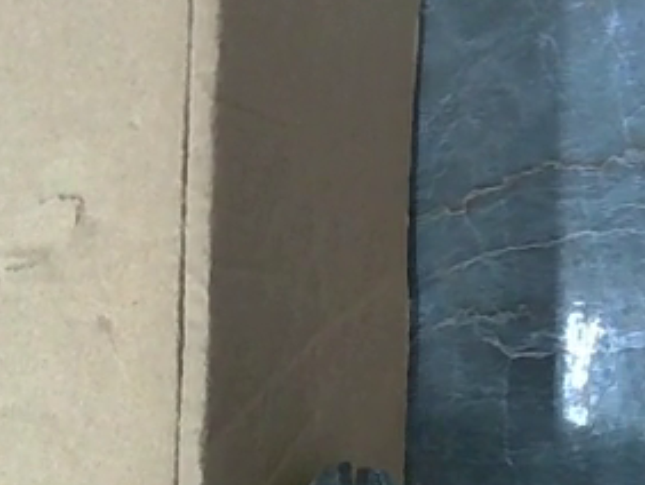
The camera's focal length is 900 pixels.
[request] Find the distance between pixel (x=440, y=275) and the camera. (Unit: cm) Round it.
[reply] 18 centimetres.
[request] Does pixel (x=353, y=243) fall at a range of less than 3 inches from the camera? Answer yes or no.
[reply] No.
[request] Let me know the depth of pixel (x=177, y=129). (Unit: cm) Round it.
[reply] 13 centimetres.
